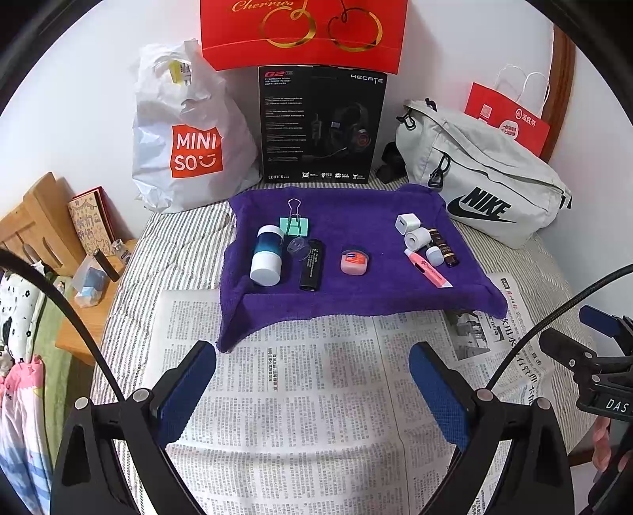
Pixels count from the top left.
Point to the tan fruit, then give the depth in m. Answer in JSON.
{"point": null, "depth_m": null}

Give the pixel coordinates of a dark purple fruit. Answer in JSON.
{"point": null}

The newspaper at (317, 396) is how far from the camera, in m? Answer in JSON.
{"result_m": 0.219}

